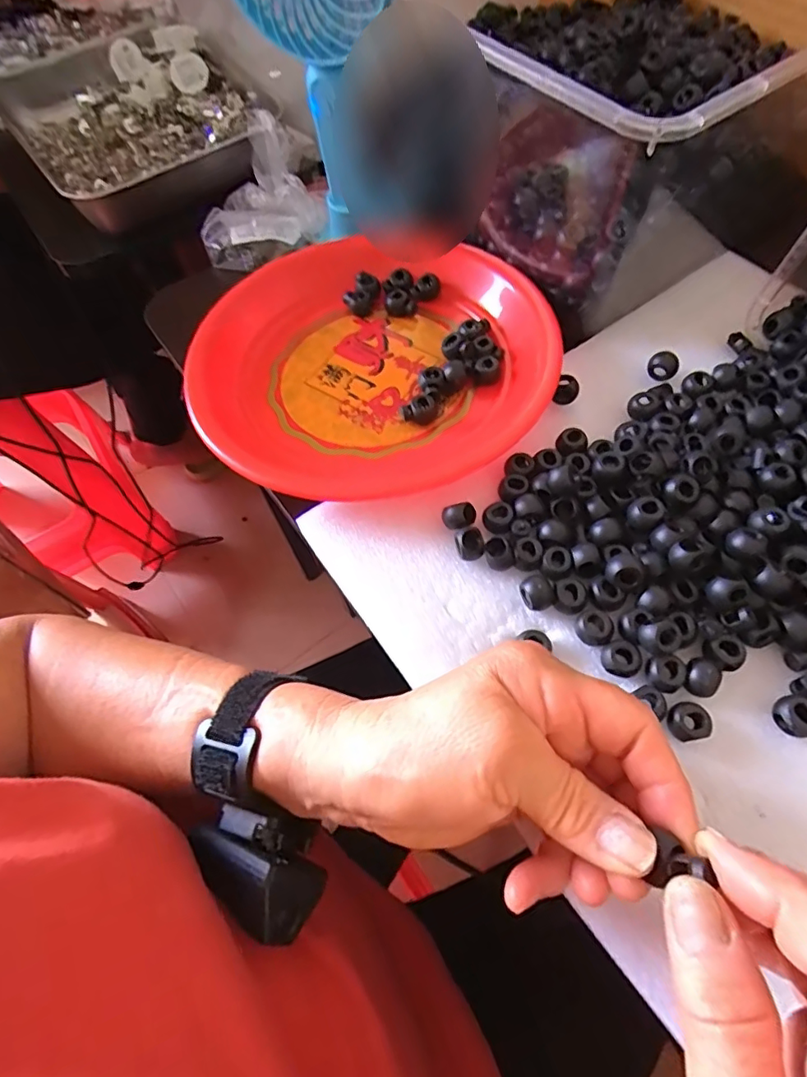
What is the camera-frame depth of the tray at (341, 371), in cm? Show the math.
Edge pixels: (185, 369), (563, 369)
Real size across the line of sight ≈ 23.8 cm
Size in the image = 563 - 185 = 378 px
Focal length ≈ 540 px
Distance = focal length · real size / size in the image = 540 · 23.8 / 378 = 34.0 cm
